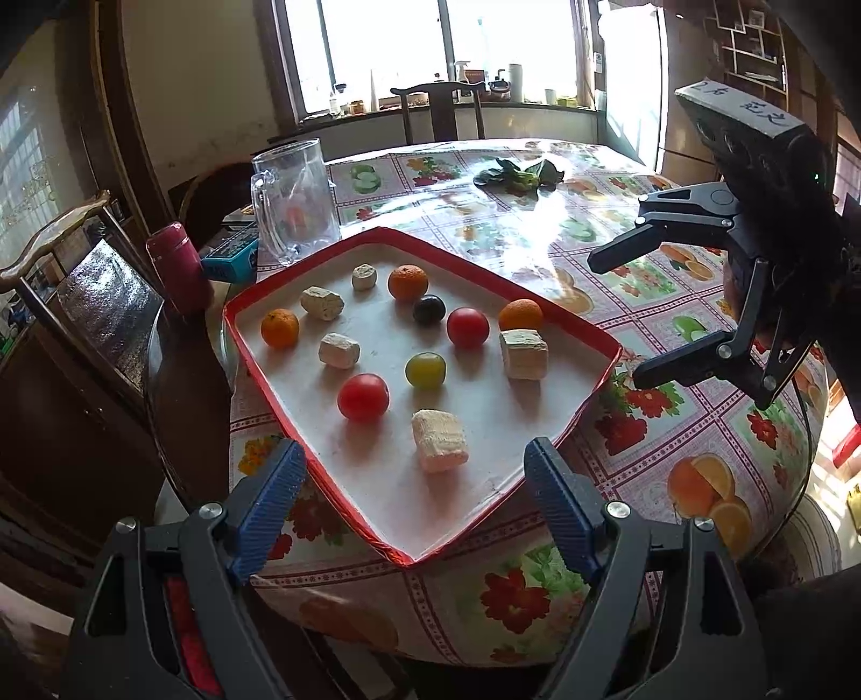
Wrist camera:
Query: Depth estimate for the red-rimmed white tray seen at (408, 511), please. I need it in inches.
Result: 6.8 in from the camera.
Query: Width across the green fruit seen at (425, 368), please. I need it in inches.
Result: About 1.1 in, judging by the image.
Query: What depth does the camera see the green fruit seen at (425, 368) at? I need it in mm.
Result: 223 mm or so.
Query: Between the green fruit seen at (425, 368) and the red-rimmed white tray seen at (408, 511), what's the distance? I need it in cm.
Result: Just about 9.5 cm.
